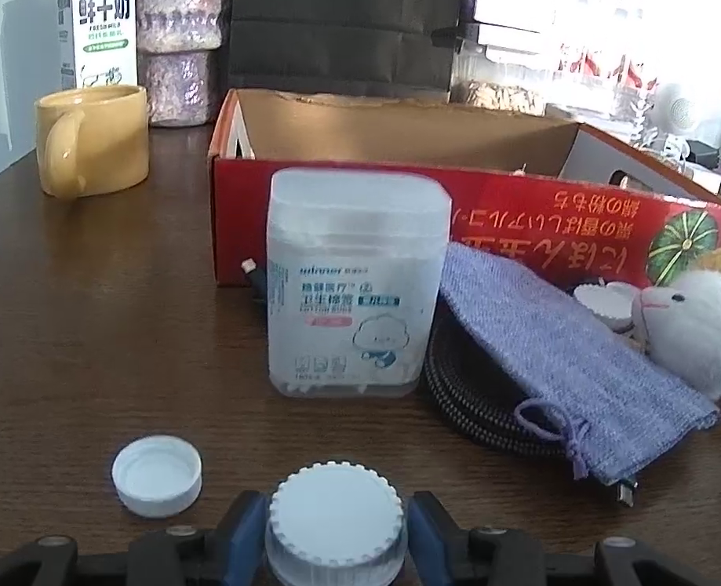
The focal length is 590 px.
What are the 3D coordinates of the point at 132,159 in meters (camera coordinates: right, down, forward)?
(-0.182, -0.112, 0.443)

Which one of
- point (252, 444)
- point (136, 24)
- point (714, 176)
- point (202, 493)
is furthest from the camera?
point (714, 176)

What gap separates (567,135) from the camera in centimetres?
52.7

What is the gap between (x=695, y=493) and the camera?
199mm

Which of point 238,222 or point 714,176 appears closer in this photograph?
point 238,222

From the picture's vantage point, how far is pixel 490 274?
10.90 inches

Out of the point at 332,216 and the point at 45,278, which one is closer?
the point at 332,216

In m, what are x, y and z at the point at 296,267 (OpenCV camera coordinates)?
(-0.022, -0.009, 0.201)

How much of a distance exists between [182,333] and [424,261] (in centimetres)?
12.6

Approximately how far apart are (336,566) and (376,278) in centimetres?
10.6

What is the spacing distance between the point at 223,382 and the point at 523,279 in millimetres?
153

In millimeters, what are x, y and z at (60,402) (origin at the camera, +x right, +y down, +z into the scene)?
(-123, 42, 216)

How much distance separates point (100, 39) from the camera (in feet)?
1.765

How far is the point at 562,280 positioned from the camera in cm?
33.7

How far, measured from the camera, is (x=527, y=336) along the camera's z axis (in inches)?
9.23

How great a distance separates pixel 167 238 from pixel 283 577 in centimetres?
27.5

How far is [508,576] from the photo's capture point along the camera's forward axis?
0.081 meters

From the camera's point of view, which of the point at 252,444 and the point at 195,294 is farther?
the point at 195,294

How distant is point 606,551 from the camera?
0.088 metres

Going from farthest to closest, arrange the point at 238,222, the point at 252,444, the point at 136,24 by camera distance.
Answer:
the point at 136,24, the point at 238,222, the point at 252,444

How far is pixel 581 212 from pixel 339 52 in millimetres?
417

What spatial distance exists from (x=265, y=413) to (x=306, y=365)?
0.025m

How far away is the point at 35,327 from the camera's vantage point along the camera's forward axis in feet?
0.855
